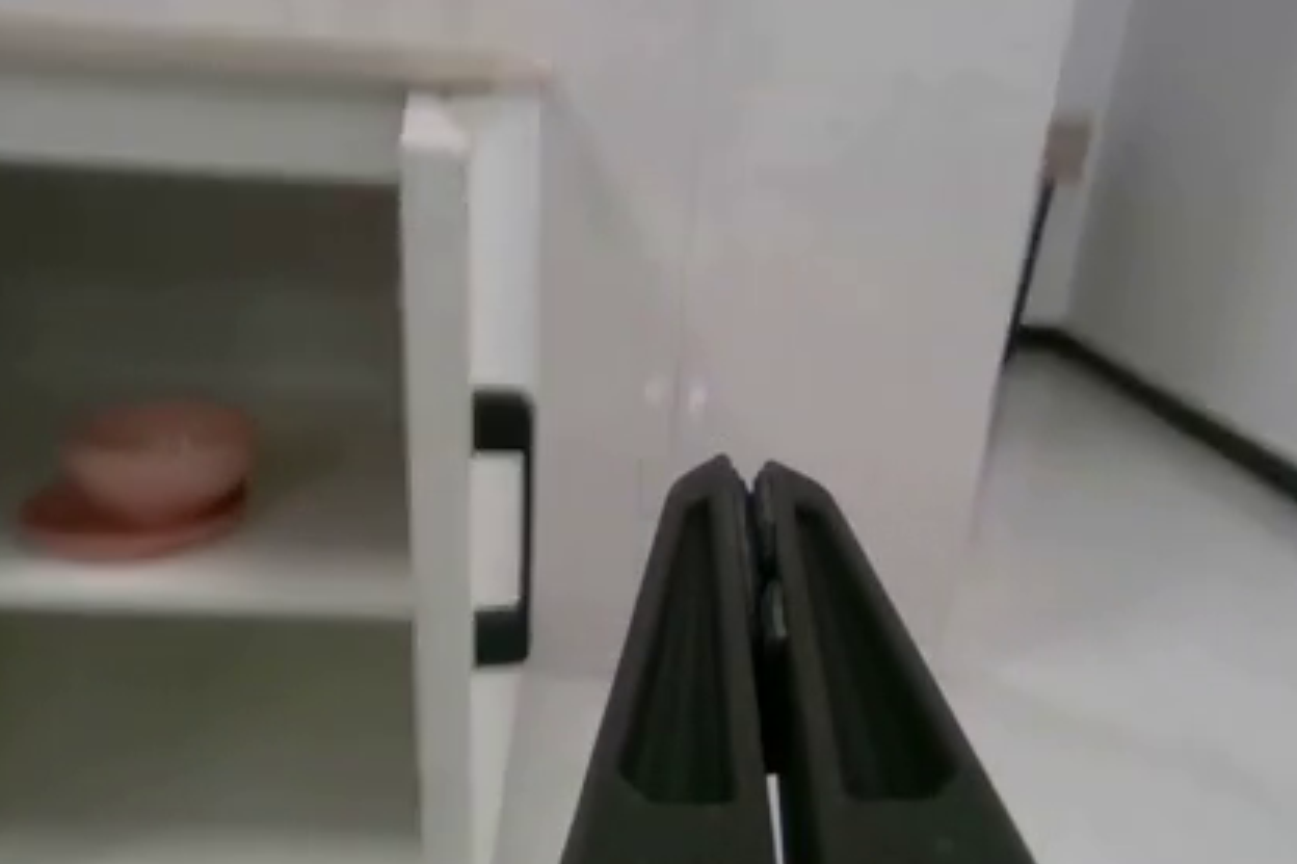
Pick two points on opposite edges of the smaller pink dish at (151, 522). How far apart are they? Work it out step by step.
Actual size ≈ 16.0 cm
Edge pixels: (20, 518), (235, 526)
Size in the image = √((235 - 20)² + (526 - 518)²) = 215 px
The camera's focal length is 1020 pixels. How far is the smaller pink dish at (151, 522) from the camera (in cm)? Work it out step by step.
Depth = focal length × actual size / size in the image = 1020 × 16.0 / 215 = 75.9 cm
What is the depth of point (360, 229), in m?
1.03
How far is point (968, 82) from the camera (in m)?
1.14
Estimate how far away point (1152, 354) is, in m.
2.38
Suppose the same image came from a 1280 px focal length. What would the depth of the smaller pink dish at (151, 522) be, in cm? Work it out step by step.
Depth = focal length × actual size / size in the image = 1280 × 16.0 / 215 = 95.3 cm
